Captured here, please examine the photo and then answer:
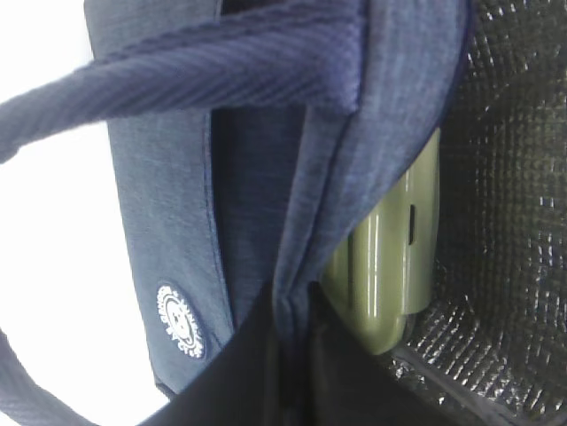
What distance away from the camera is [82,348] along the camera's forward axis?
0.915 feet

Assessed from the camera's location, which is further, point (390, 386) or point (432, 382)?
point (432, 382)

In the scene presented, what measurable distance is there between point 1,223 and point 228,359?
0.218 m

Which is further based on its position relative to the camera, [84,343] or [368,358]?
[84,343]

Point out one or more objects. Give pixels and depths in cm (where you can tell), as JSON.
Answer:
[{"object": "fabric", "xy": [176, 222]}, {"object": "sage-green lunch box", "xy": [390, 275], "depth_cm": 24.1}]

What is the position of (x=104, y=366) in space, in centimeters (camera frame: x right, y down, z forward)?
(-11.7, 11.0, 28.8)

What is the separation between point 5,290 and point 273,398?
240 mm

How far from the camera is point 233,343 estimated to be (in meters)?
0.086

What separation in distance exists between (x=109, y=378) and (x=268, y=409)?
268 millimetres

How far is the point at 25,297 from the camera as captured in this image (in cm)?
25.6

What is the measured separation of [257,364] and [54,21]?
0.231 m

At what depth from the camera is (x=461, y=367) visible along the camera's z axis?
0.240 m

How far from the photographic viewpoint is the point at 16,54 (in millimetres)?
229

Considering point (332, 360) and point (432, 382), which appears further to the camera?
point (432, 382)

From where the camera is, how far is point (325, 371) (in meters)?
0.076

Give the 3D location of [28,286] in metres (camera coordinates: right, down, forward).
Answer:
(-0.148, 0.051, 0.255)

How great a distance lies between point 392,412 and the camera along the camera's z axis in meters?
0.063

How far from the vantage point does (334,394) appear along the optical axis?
6.9 centimetres
